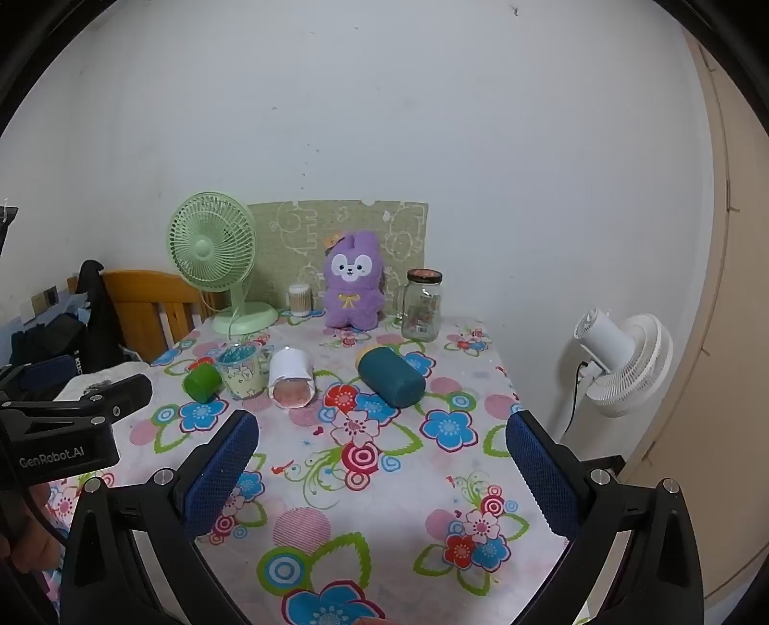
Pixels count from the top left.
If the arm adds an item to the left end of the row formed by the white fan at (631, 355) and the plush, which one does it go next to, the white fan or the plush? -> the plush
Starting your eye at the white fan in the image and moving it to the plush, does your gaze move left or right? -> left
